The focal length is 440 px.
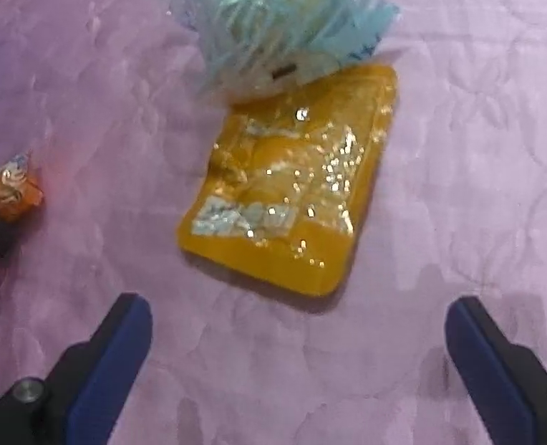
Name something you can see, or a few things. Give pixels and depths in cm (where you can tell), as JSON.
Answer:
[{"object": "clear bluish bag", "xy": [282, 18]}, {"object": "flat yellow packet", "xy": [296, 183], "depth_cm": 14.7}]

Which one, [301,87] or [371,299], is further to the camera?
[301,87]

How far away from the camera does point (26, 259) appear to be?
0.590 feet

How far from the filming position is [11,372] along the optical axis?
16.2 cm

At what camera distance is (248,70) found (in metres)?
0.153

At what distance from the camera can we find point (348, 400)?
126 millimetres

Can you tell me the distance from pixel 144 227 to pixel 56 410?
10.2 centimetres

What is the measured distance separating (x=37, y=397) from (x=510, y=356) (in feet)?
0.323

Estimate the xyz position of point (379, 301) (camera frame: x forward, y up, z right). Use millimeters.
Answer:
(134, -25, 33)

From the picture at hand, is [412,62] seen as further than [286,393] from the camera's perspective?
Yes

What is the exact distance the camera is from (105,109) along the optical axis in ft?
0.649

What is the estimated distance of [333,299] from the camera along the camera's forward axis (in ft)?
0.455

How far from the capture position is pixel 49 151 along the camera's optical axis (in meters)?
0.200

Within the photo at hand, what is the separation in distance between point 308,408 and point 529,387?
7.3cm

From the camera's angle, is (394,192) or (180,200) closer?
(394,192)

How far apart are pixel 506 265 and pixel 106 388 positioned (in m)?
0.119

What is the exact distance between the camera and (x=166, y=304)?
15.4 centimetres

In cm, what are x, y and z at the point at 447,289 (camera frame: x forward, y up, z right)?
(12.9, -2.2, 5.4)
